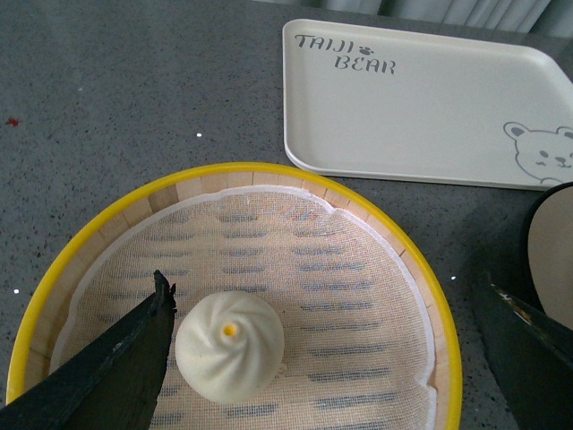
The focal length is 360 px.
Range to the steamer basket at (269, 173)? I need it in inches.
9.5 inches
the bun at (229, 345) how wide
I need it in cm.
5.6 centimetres
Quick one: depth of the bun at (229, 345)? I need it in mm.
173 millimetres
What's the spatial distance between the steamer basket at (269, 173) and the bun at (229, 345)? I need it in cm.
11.7 centimetres
